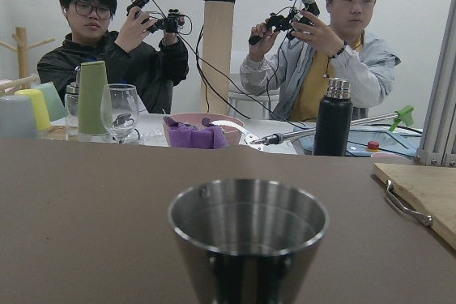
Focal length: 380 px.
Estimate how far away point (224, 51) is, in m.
1.222
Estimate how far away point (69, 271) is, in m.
0.336
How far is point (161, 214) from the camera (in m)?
0.445
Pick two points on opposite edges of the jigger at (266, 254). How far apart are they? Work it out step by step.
Actual size ≈ 5.9 cm
Opposite edges: (181, 254), (313, 254)
Apparent size = 313 − 181 = 132 px
